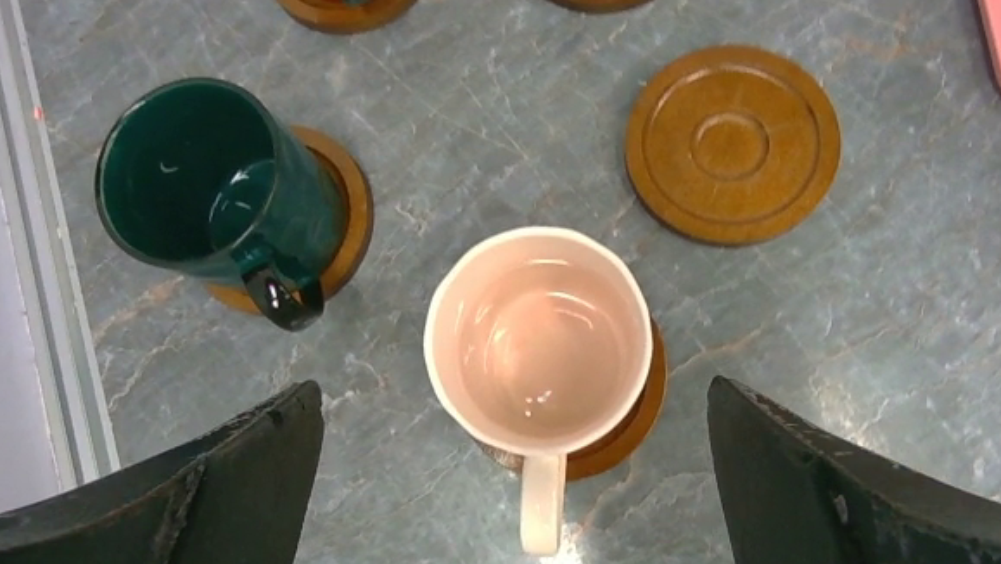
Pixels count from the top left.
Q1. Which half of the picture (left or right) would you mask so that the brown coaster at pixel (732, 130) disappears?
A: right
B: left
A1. A

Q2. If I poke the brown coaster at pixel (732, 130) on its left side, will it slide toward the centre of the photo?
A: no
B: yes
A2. A

